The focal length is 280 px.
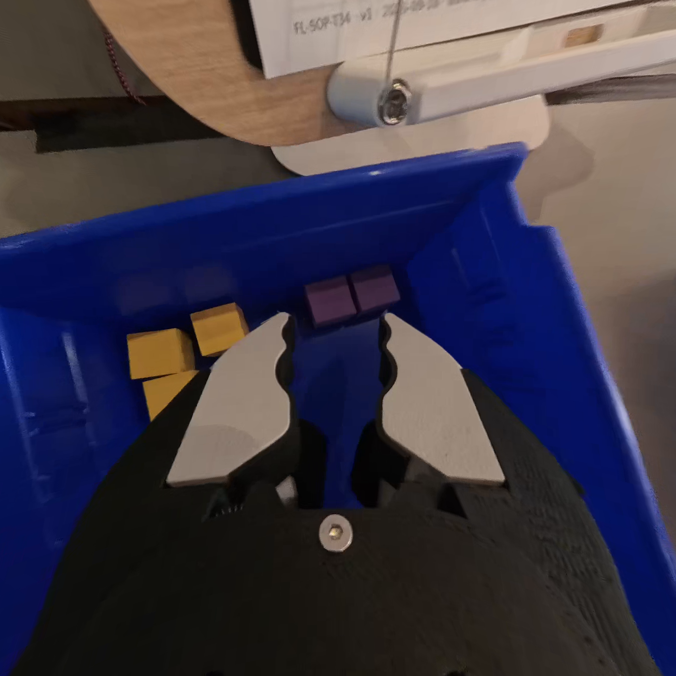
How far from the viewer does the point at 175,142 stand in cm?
19.4

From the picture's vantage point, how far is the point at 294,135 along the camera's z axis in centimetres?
10.5

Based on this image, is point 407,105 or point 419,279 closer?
point 407,105

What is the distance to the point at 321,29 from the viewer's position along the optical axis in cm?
8.6

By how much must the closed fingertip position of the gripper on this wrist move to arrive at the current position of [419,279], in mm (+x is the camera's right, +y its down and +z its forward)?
(56, -30, 49)

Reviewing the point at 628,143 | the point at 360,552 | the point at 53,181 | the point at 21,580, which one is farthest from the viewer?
the point at 628,143

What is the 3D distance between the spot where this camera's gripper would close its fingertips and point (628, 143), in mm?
316

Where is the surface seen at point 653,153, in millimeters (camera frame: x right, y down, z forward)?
(276, -161, 249)

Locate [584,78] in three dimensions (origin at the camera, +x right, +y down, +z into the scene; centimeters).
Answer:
(9.2, -9.7, 10.6)

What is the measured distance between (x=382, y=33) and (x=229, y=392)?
124 mm

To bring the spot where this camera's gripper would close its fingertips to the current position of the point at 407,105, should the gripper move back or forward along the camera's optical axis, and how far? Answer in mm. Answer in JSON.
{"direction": "back", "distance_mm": 50}

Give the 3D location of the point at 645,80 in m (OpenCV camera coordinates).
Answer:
(0.277, -0.232, 0.255)

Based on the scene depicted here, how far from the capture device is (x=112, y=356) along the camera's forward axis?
15.0 cm

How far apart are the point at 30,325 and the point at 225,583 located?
132 millimetres

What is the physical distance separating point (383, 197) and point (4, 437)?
15.7cm

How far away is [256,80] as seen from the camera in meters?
0.09

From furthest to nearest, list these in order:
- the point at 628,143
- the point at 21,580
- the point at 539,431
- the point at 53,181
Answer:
the point at 628,143, the point at 53,181, the point at 539,431, the point at 21,580

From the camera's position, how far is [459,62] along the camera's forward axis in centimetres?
9.2

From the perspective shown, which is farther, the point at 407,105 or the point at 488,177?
the point at 488,177

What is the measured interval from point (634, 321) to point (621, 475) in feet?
0.63

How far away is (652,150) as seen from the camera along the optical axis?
249mm

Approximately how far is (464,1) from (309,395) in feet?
0.62

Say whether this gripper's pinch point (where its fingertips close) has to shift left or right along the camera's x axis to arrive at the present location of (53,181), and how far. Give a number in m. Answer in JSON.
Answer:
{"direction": "left", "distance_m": 0.182}

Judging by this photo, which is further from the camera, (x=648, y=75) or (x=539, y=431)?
(x=648, y=75)

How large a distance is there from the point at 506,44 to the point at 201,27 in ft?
0.33

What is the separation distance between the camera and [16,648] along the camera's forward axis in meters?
0.09

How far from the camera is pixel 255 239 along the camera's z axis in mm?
114
